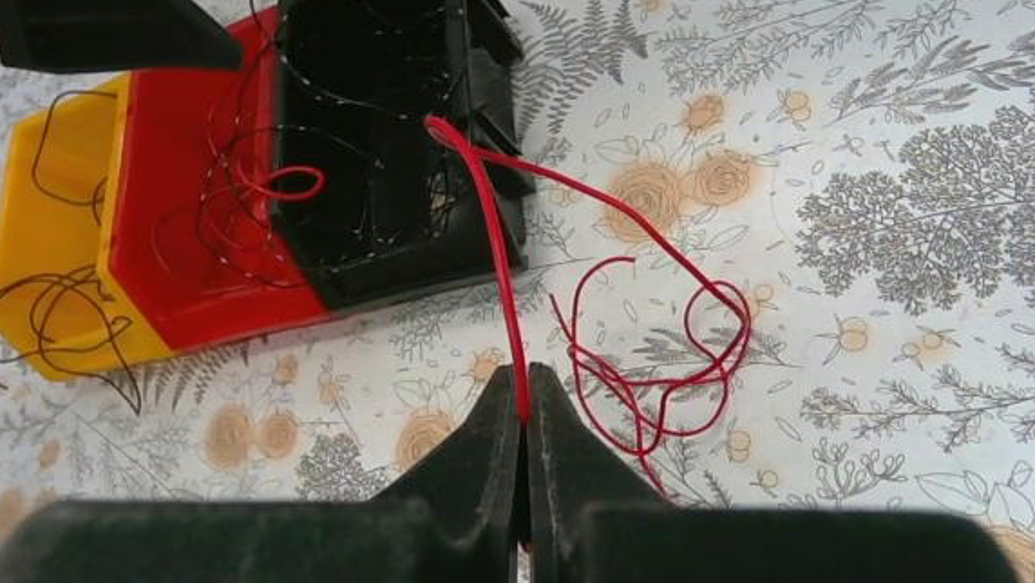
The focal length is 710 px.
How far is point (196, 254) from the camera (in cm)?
45.4
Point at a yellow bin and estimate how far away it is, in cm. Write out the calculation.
Position in the image: (47, 238)
Endpoints: (45, 112), (84, 374)
Size in the image = sqrt((84 - 45)^2 + (374 - 112)^2) = 265 px
Real size: about 18.3 cm
Depth = focal length * real size / size in the image = 710 * 18.3 / 265 = 49.0 cm
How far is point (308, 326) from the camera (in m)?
0.436
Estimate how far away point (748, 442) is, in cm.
31.3
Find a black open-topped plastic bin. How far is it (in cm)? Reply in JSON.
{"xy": [400, 35], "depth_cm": 42.3}
